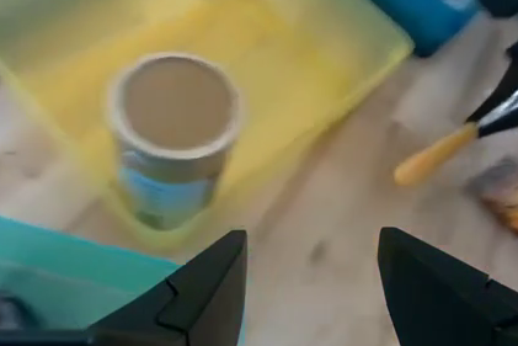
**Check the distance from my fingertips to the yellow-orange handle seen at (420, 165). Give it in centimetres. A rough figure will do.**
24 cm

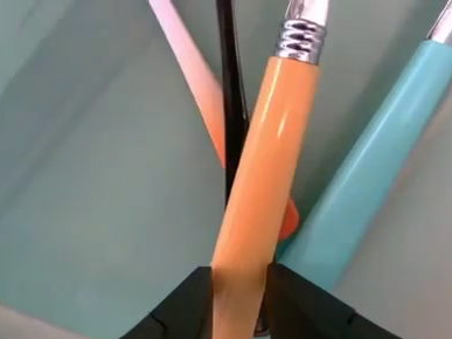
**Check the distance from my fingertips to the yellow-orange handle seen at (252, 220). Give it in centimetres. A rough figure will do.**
2 cm

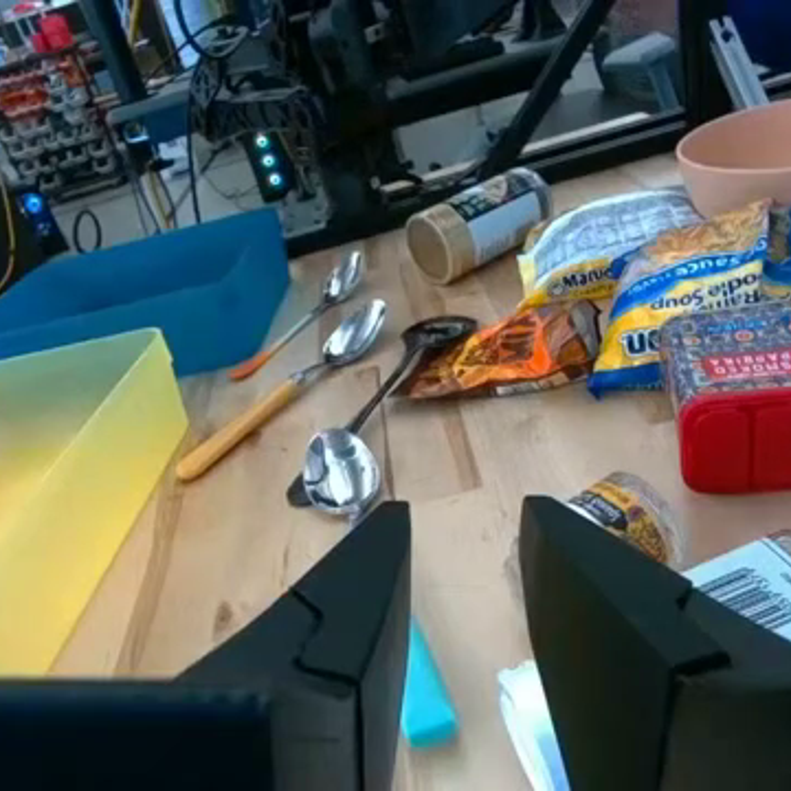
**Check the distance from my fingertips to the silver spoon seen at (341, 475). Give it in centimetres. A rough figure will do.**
25 cm

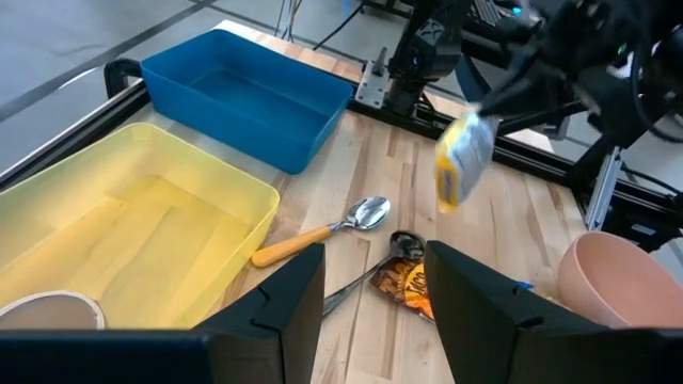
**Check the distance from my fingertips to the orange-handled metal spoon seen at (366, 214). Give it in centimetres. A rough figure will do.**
34 cm

